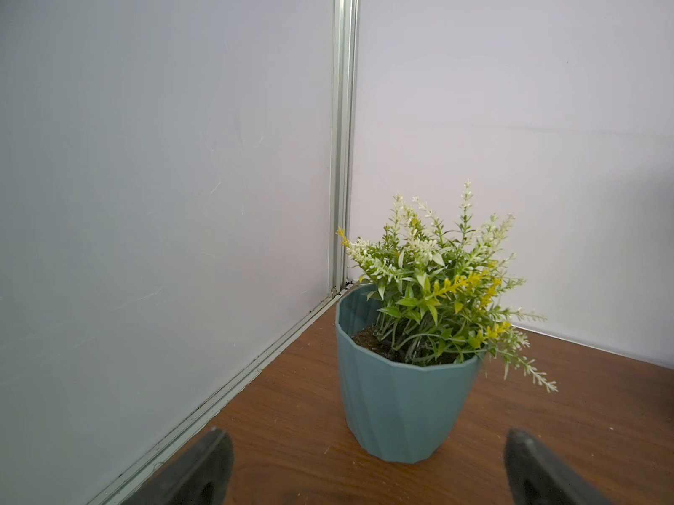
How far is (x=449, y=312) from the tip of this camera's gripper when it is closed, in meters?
0.136

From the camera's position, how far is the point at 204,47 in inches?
11.51

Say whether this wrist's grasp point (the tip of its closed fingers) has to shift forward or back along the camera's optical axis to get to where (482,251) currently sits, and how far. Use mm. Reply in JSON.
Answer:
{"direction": "forward", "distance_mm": 96}

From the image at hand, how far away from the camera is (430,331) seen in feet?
0.671

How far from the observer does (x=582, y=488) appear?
5.9cm

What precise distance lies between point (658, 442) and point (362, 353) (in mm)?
349

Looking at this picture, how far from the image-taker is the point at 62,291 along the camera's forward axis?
223 millimetres

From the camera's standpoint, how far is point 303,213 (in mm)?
482

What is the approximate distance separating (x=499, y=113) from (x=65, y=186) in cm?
49.1

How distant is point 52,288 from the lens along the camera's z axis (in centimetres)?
21.8

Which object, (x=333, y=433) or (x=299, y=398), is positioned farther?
(x=299, y=398)

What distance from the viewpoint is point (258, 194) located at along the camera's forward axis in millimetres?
385

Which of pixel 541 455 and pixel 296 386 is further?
pixel 296 386

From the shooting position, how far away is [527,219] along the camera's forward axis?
0.424 meters

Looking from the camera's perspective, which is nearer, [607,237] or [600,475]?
[600,475]

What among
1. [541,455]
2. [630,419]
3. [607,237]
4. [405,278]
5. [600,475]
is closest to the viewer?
[541,455]

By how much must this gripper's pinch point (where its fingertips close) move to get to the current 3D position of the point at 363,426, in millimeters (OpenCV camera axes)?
(14, 85, 146)

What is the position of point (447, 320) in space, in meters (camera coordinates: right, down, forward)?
(0.085, 0.049, 0.208)

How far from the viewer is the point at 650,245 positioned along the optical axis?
1.164 ft

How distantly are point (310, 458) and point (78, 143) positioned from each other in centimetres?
29.1

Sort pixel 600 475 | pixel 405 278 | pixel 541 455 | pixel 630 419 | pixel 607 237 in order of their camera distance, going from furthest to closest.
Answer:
pixel 607 237 > pixel 630 419 > pixel 600 475 > pixel 405 278 > pixel 541 455

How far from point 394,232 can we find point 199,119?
0.220 metres

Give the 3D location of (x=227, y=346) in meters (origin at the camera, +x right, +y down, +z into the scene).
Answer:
(-0.137, 0.113, 0.369)

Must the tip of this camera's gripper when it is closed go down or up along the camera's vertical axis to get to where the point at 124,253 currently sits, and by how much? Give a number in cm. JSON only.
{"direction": "up", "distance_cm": 5.5}

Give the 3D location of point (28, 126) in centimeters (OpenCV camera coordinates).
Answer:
(-18.8, -7.2, 20.0)

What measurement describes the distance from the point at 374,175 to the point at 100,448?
489 millimetres

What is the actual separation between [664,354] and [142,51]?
717mm
